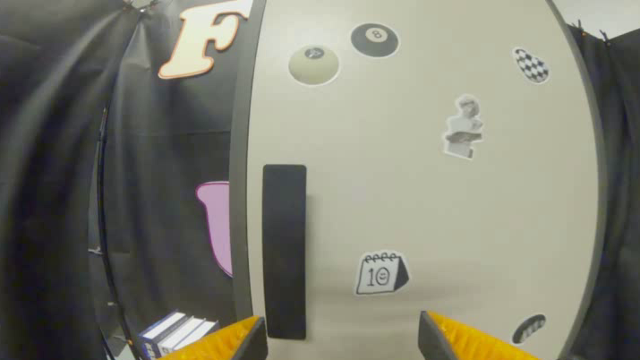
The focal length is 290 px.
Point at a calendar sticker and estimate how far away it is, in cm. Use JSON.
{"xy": [383, 272], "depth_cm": 21.4}
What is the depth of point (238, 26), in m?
0.611
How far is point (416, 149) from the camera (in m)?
0.211
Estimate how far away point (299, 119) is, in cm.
20.2
